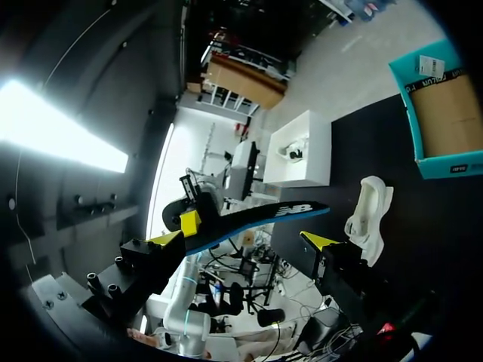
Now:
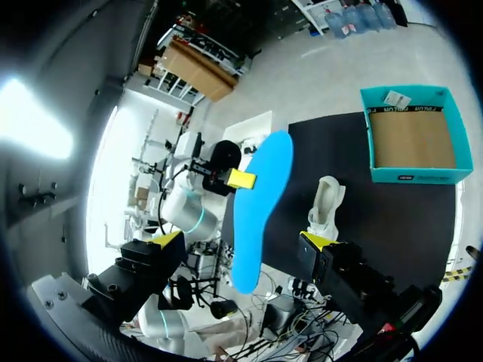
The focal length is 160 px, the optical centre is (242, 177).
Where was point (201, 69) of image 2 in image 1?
[247, 79]
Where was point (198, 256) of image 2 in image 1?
[254, 263]
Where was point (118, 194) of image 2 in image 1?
hidden
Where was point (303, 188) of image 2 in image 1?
[347, 194]
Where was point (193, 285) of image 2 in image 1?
[246, 292]
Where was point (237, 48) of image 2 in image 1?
[276, 53]
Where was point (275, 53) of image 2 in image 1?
[314, 52]
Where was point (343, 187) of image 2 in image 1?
[391, 188]
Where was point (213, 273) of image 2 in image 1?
[268, 281]
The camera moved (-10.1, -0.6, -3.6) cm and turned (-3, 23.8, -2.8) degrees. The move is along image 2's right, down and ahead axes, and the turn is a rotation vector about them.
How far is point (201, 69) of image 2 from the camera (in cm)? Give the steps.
Same point in image 1: (247, 79)
Lens distortion: too large to triangulate
Depth by eye ≈ 265.2 cm
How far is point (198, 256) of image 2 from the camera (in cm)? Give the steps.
Same point in image 1: (254, 263)
Lens distortion: too large to triangulate
Depth by eye ≈ 188.6 cm
